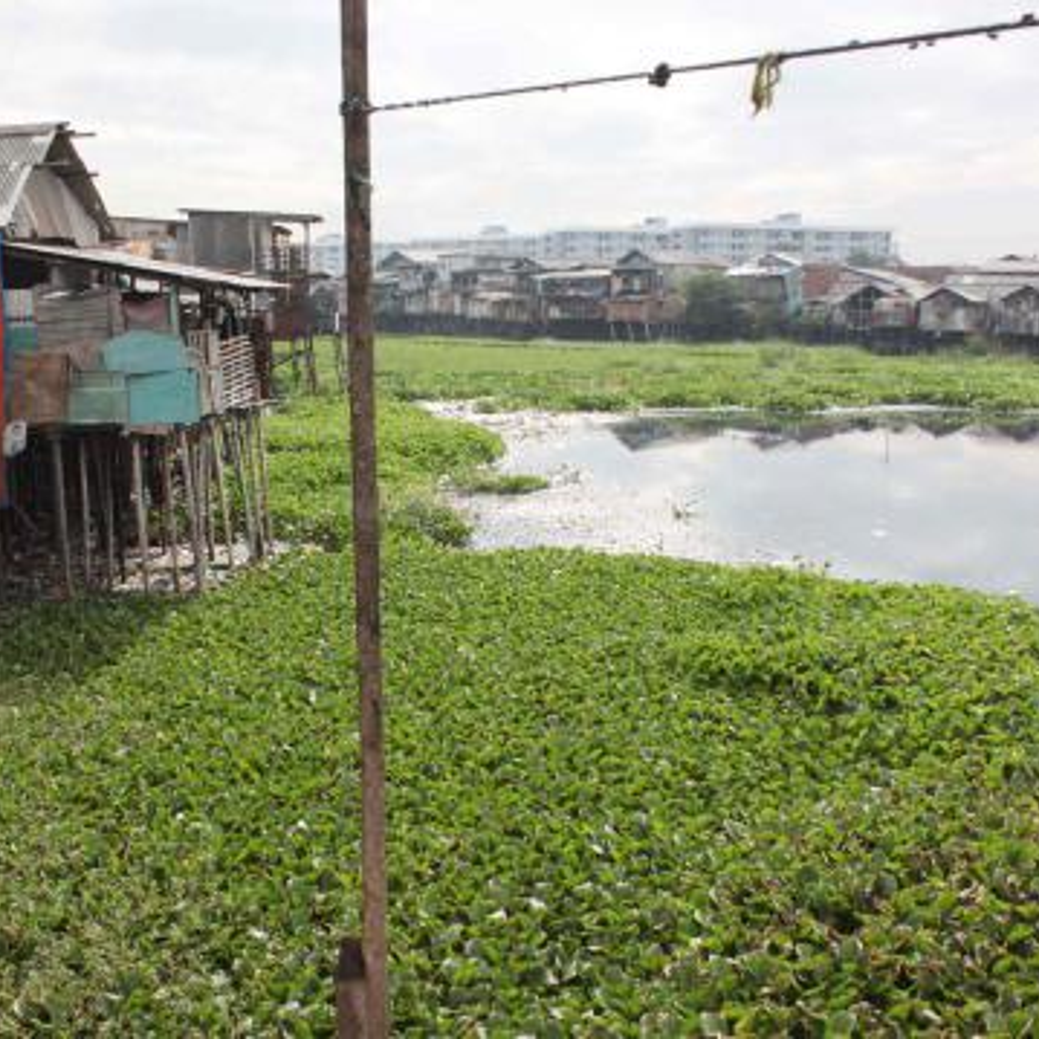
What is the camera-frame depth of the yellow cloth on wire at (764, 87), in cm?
465.2
